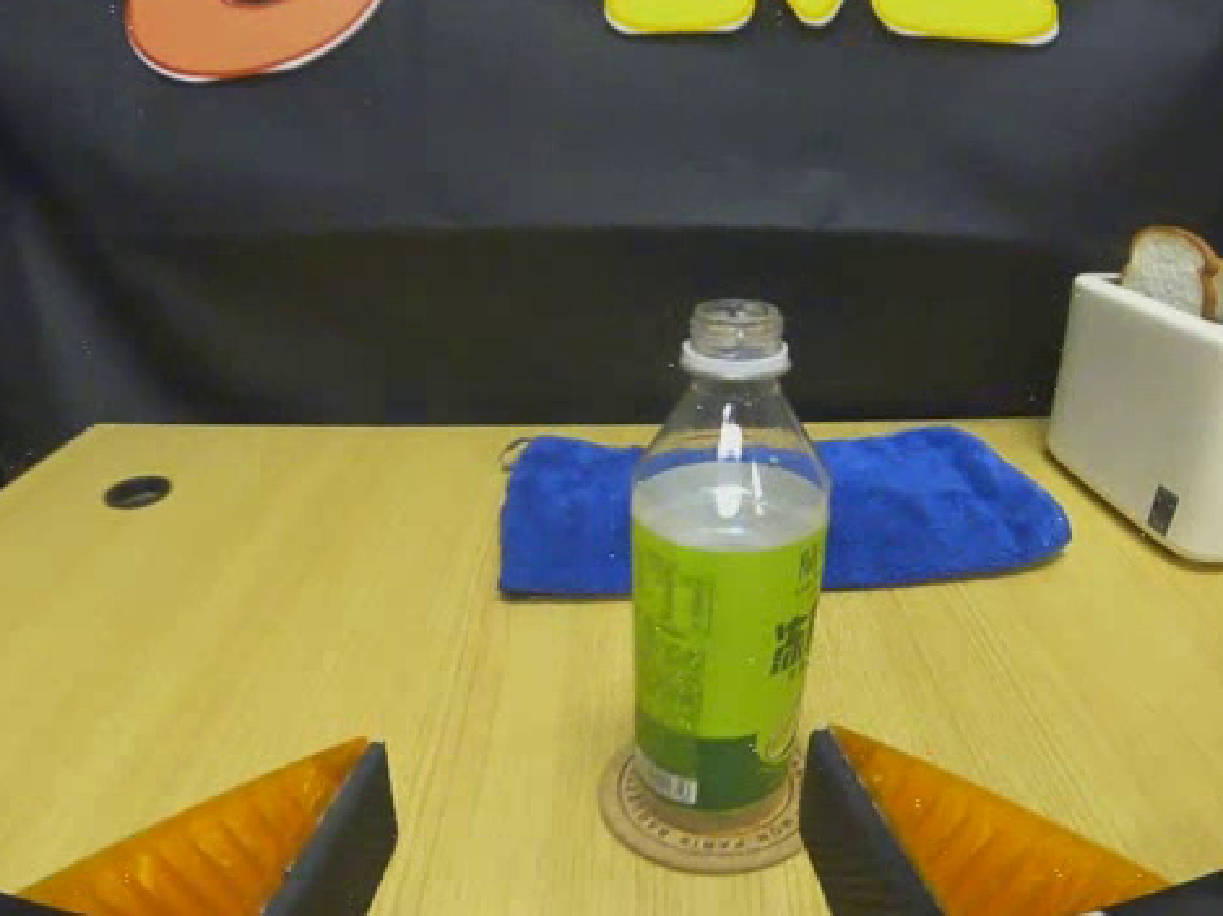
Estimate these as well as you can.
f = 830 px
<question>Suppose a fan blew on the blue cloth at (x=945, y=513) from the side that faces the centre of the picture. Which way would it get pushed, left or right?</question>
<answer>Right</answer>
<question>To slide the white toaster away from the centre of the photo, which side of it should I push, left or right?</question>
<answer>Left</answer>
